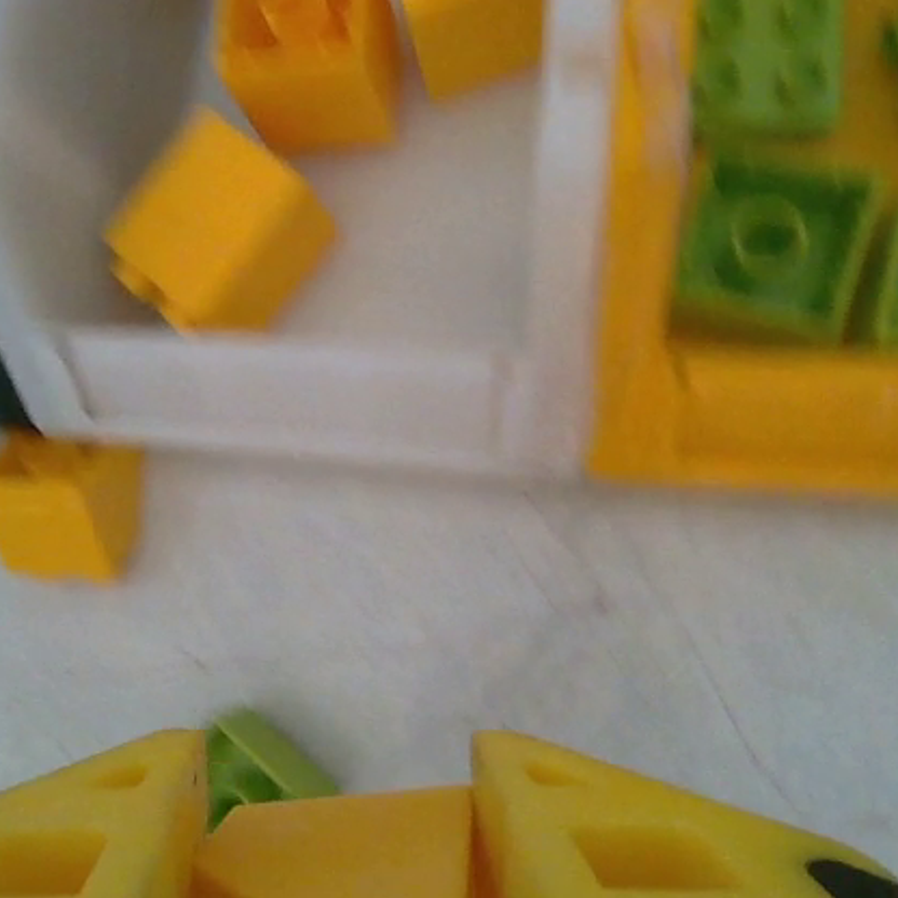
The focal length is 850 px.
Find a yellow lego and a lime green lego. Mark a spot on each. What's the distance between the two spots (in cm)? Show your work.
Yellow lego: pixel (221, 232), depth: about 18.6 cm
Lime green lego: pixel (778, 238), depth: about 16.6 cm
Difference across the image: about 11.2 cm
Depth difference = 18.6 - 16.6 = 2.0 cm
Total distance = sqrt(difference across the image^2 + depth difference^2) = sqrt(11.2^2 + 2.0^2) = 11.4 cm
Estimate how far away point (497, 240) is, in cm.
20.3
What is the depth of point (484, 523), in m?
0.197
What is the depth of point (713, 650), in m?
0.180
